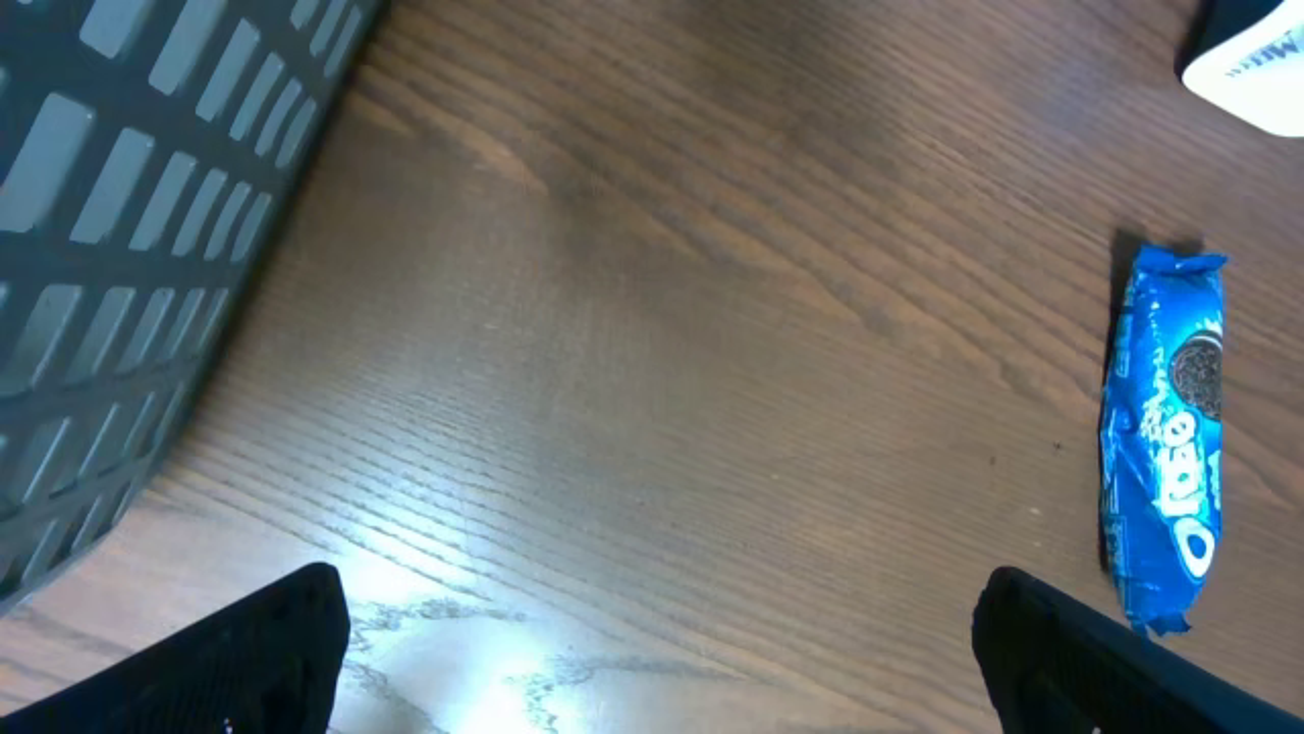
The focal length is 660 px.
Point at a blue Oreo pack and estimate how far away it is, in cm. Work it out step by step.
Position in the image: (1162, 414)
Endpoints: (1157, 631), (1165, 252)
Span in pixels = sqrt((1165 - 1157)^2 + (631 - 252)^2) = 379 px
Physical span ≈ 20.1 cm
Distance from the camera = focal length * physical span / span in pixels = 660 * 20.1 / 379 = 35.0 cm
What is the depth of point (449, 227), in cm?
28.4
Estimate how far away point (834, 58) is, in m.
0.312
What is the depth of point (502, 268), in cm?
28.9
